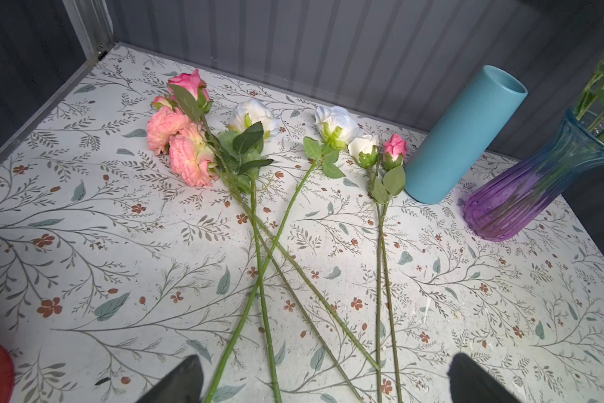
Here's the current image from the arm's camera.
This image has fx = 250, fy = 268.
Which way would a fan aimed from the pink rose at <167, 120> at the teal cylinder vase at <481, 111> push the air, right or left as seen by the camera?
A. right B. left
A
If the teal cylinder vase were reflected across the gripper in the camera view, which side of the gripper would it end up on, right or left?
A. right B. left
B
